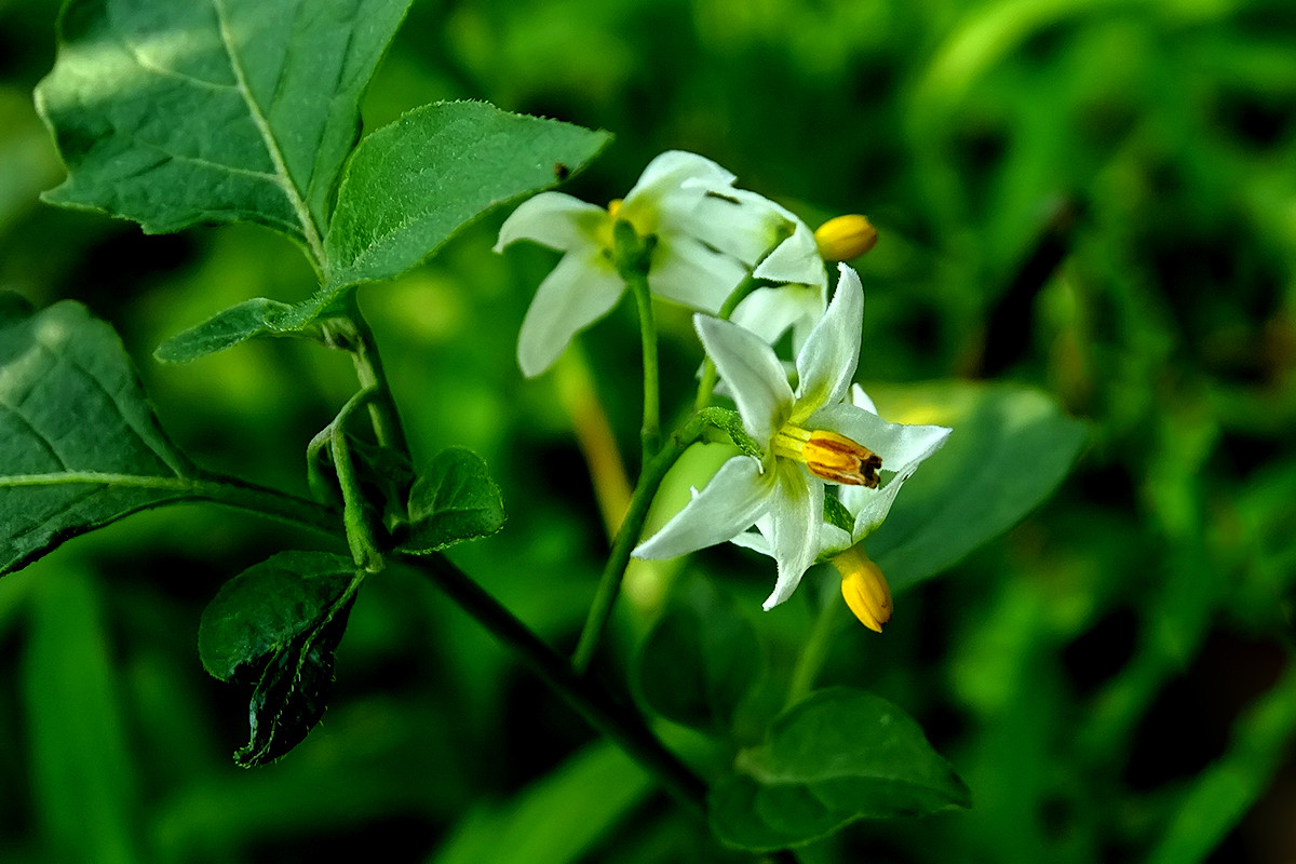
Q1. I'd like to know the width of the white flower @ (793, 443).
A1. approx. 0.010 m

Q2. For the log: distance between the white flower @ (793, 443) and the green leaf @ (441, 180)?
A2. approx. 0.013 m

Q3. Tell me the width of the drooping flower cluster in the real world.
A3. approx. 0.015 m

